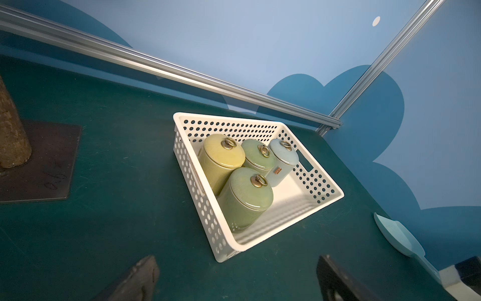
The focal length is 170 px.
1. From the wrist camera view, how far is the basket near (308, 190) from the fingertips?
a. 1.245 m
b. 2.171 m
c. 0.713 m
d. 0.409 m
d
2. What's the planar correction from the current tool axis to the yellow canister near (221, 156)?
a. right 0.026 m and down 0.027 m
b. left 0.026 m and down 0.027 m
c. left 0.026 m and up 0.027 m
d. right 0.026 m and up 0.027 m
b
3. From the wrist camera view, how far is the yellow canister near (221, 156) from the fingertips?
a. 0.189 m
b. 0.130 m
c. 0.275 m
a
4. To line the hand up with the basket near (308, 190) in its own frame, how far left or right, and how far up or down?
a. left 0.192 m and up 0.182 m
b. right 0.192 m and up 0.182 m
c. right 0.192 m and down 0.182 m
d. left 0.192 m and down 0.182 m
c
